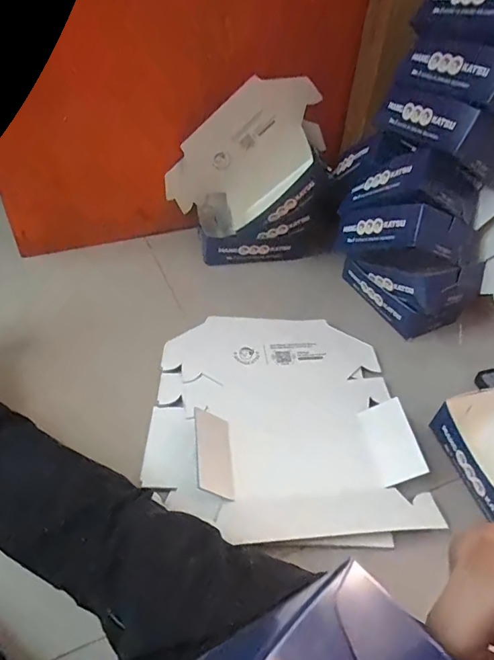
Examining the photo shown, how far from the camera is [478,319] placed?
2.503ft

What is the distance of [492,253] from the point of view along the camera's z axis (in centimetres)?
71.6

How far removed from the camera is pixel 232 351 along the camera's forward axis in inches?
28.33

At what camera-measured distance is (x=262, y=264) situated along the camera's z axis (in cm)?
89.5

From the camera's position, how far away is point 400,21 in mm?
750

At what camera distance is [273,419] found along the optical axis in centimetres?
64.8

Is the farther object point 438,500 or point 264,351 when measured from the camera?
point 264,351

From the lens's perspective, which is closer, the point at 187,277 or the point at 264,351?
the point at 264,351

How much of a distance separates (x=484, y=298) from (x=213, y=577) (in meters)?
0.590

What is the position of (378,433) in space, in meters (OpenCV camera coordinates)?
(0.170, 0.133, 0.621)

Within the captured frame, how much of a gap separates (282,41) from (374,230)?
55.6cm

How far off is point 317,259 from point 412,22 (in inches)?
15.43

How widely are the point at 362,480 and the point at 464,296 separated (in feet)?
1.114

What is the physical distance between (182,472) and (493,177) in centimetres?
59.2

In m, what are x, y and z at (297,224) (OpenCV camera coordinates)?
(0.090, -0.188, 0.857)

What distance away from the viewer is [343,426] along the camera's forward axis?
653mm

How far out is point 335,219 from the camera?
2.735 feet

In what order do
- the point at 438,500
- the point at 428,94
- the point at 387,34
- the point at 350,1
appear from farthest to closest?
the point at 350,1 > the point at 387,34 > the point at 428,94 > the point at 438,500

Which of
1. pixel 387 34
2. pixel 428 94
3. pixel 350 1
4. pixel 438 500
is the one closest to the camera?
pixel 438 500

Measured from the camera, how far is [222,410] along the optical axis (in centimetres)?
64.3

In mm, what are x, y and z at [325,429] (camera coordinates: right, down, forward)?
(106, 133, 649)

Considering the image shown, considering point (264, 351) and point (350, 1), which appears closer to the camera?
point (264, 351)

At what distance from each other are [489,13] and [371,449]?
1.930 ft
